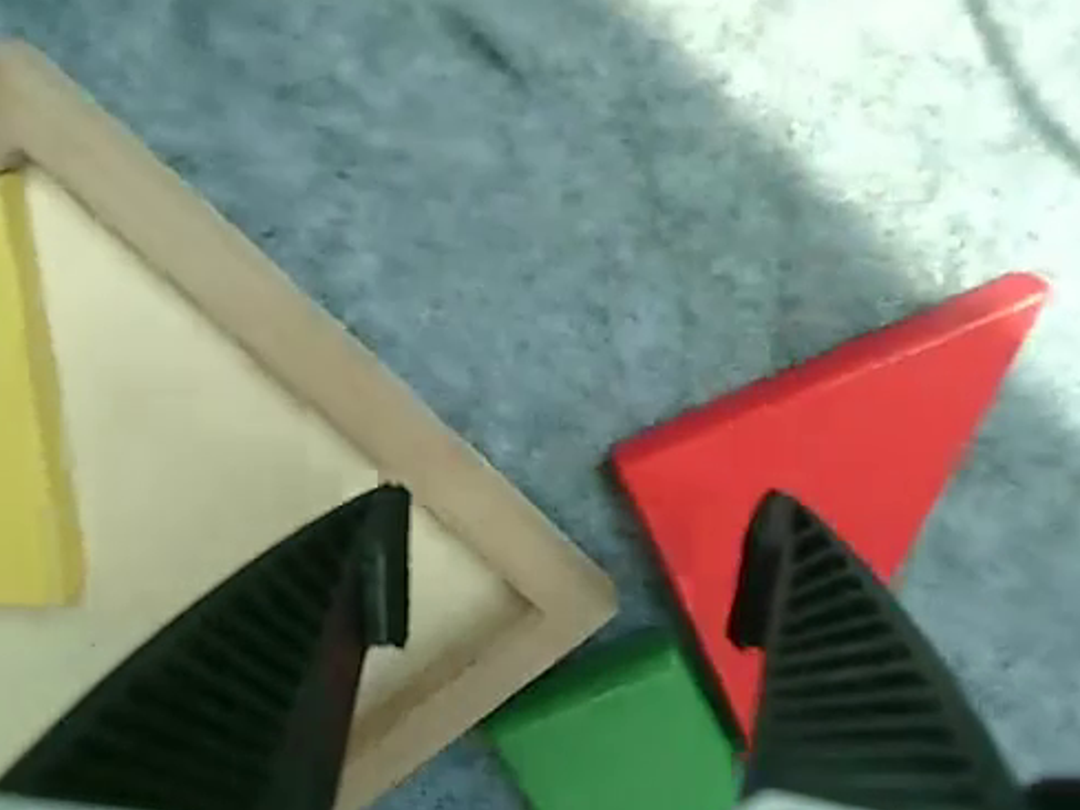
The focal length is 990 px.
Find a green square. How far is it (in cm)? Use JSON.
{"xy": [626, 751], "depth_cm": 16.8}
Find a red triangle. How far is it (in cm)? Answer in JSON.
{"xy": [824, 440], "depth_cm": 15.0}
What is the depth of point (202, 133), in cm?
14.3
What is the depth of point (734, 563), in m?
0.157
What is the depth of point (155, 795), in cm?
7.8
